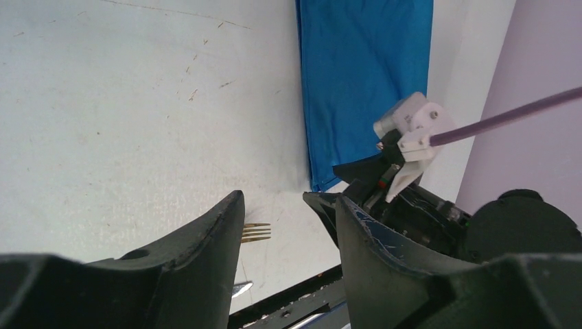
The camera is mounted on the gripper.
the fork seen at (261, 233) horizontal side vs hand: Left.
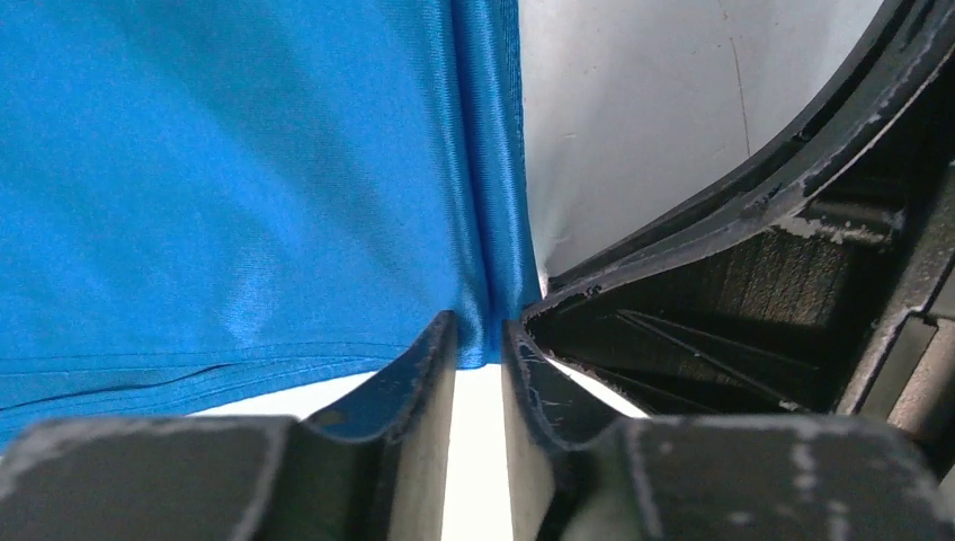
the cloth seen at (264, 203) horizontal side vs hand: Left.
